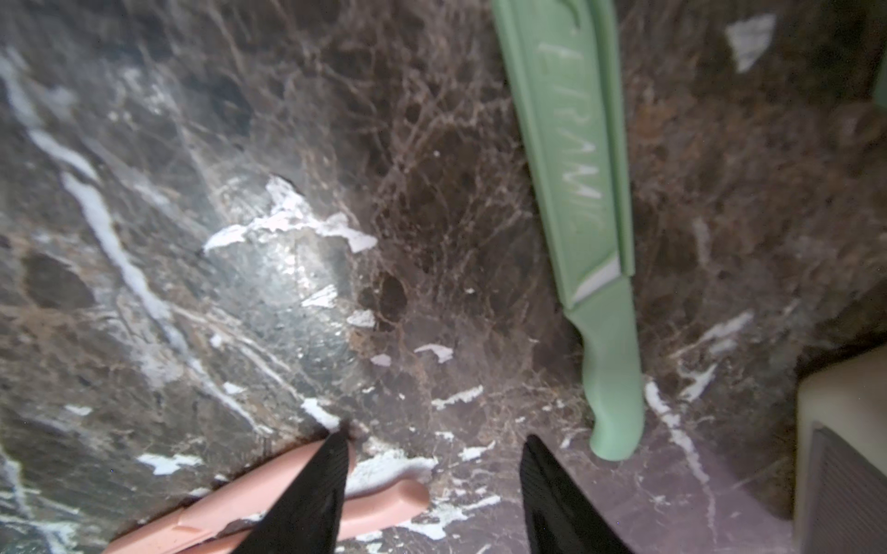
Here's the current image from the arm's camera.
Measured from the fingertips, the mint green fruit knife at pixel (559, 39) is 0.103 m away.
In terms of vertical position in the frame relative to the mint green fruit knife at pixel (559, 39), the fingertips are further down.
